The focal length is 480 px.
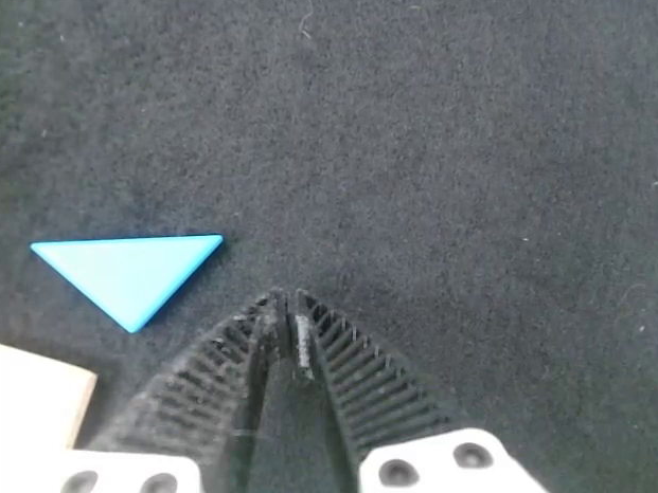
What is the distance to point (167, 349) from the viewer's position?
0.439ft

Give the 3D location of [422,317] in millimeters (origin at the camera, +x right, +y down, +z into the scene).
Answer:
(28, 22, 145)

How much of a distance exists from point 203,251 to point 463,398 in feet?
0.291

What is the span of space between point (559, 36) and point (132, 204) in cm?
14.5

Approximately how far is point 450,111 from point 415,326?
2.69 inches

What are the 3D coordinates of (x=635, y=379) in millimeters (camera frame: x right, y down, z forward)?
(100, 43, 153)

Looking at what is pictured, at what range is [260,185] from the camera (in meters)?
0.141

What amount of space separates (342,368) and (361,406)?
12mm

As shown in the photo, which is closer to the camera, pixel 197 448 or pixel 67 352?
pixel 197 448

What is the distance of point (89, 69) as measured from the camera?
0.137 metres

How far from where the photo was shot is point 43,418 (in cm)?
12.5

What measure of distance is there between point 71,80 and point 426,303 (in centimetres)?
12.0

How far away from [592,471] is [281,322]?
0.112 metres

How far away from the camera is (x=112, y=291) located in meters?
0.126

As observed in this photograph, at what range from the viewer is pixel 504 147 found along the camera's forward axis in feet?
0.499

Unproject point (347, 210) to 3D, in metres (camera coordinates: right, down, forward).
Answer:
(0.005, -0.011, 0.144)

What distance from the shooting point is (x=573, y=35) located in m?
0.158

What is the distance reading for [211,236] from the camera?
134 mm

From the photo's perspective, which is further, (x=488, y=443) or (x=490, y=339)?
(x=490, y=339)

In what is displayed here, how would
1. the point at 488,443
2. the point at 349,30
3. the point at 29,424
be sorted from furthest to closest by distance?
the point at 349,30
the point at 29,424
the point at 488,443

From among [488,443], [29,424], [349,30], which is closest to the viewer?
[488,443]

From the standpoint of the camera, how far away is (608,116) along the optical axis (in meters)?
0.158
